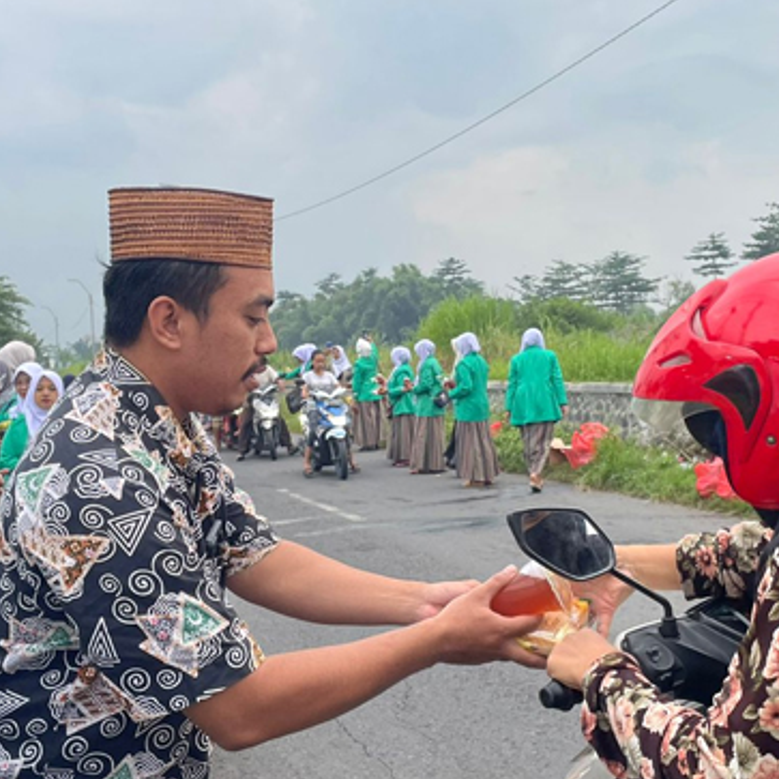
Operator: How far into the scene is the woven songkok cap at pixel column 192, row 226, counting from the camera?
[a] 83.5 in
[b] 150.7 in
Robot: [a] 83.5 in
